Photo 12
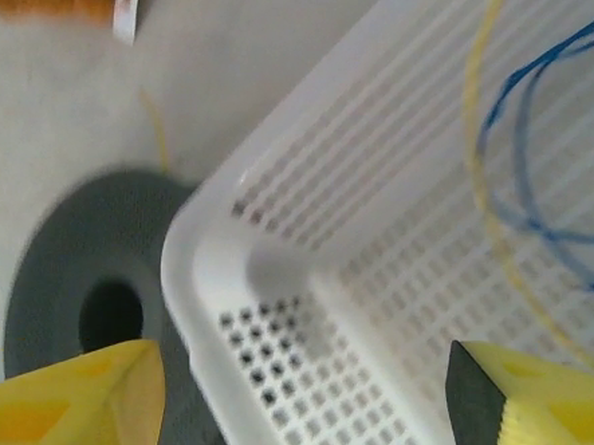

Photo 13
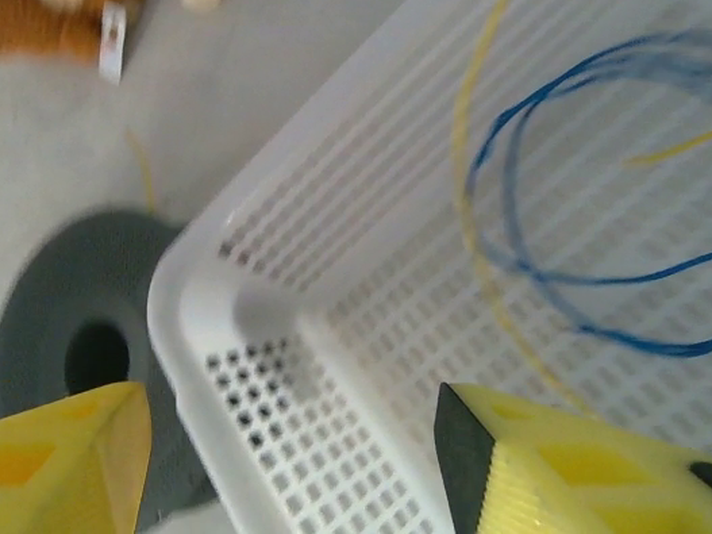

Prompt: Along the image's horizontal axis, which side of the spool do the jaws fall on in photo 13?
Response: right

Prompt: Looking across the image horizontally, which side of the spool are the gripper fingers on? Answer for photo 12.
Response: right

